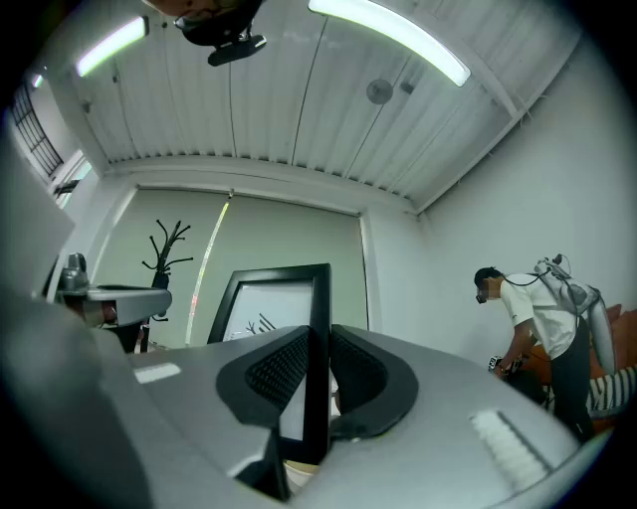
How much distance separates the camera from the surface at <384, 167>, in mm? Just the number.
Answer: 1612
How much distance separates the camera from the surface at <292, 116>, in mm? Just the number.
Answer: 1144
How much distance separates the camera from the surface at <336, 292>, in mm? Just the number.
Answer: 1482
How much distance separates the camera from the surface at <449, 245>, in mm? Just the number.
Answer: 1542
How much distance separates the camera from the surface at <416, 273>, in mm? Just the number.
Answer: 1602
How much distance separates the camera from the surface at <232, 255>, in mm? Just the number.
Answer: 1373
